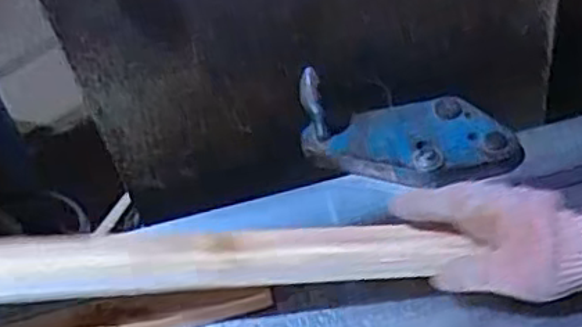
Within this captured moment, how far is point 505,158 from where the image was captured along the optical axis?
2.178ft

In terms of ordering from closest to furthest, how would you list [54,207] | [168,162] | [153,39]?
[153,39]
[168,162]
[54,207]

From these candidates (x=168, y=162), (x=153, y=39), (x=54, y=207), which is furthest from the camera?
(x=54, y=207)

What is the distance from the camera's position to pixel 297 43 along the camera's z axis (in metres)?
0.71

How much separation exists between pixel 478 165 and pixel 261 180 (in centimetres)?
23.7

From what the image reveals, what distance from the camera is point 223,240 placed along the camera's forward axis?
2.008 ft

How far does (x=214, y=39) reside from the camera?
689 mm

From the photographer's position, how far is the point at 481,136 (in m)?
0.69

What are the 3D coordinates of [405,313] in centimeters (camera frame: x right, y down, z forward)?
(9.3, 12.2, 62.9)

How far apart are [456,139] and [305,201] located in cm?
14.6

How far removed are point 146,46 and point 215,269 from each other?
0.21 meters

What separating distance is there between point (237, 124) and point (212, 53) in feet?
0.28

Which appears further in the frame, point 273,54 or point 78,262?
point 273,54

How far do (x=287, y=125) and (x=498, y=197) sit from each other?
250 millimetres

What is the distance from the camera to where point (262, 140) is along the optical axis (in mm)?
776

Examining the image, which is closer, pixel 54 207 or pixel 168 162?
pixel 168 162

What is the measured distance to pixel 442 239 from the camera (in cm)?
60.0

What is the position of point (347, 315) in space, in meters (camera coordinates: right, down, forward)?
(0.046, 0.123, 0.635)

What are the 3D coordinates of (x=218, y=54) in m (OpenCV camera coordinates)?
(-0.064, -0.097, 0.702)

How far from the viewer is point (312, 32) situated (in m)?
0.70

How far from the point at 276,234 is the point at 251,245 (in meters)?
0.02

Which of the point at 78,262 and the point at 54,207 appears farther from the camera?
the point at 54,207

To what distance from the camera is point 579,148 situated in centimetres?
68.0
